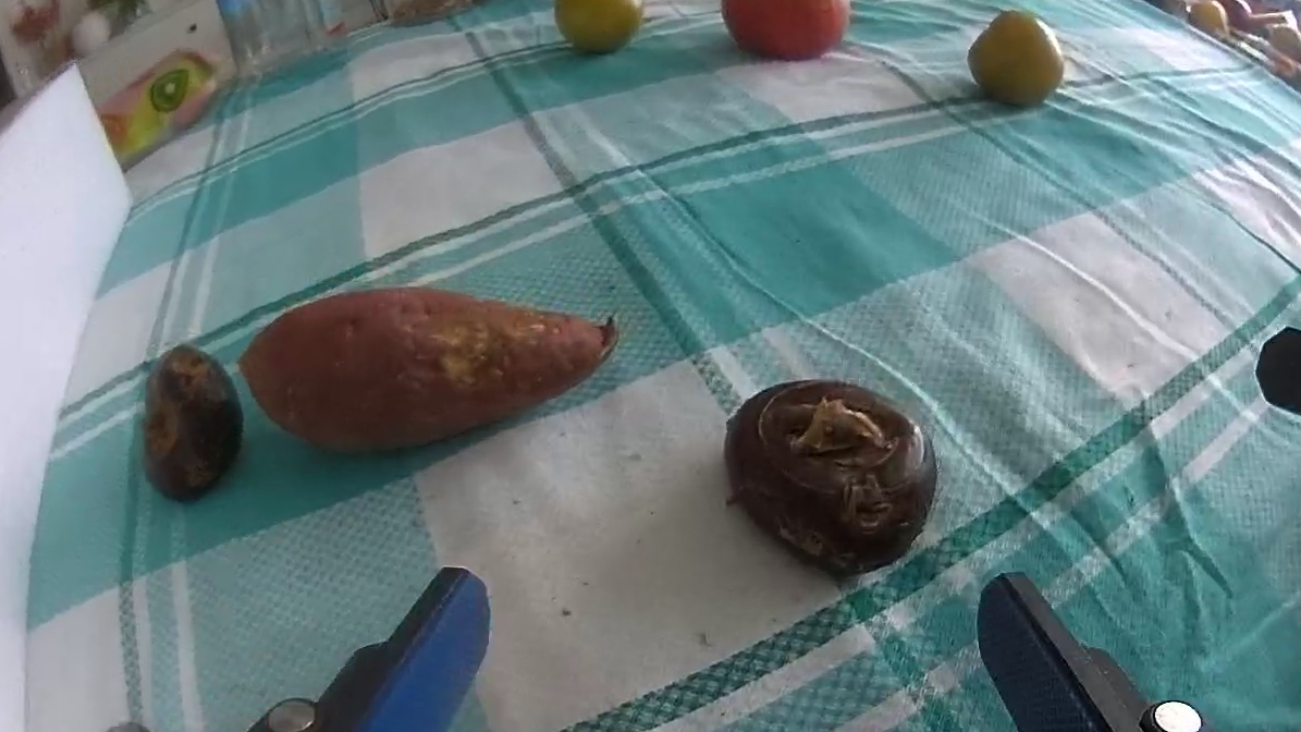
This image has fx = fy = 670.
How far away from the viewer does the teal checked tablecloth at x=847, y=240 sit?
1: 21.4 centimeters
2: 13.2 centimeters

1: 21.4 centimeters

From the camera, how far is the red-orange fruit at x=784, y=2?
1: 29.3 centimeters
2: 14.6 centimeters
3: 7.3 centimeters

1: 29.3 centimeters

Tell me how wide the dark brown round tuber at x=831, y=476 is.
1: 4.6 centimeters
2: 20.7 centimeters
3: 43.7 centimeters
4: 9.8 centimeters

1: 4.6 centimeters

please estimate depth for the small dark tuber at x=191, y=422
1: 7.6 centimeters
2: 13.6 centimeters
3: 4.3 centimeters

2: 13.6 centimeters

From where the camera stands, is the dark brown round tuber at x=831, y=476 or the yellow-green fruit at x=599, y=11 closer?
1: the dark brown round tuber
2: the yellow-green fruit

1: the dark brown round tuber

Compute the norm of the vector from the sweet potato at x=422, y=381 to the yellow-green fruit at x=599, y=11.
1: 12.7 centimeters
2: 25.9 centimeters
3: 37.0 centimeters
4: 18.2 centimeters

2: 25.9 centimeters

